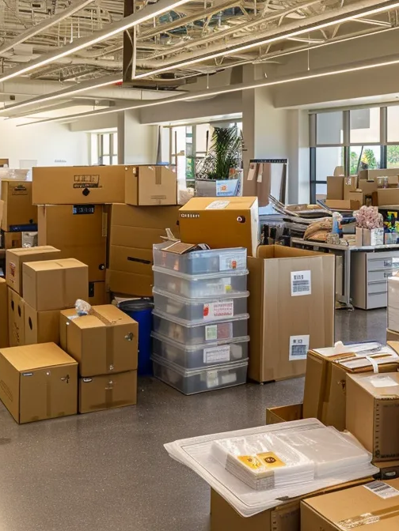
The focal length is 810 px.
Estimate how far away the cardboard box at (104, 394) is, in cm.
456.6
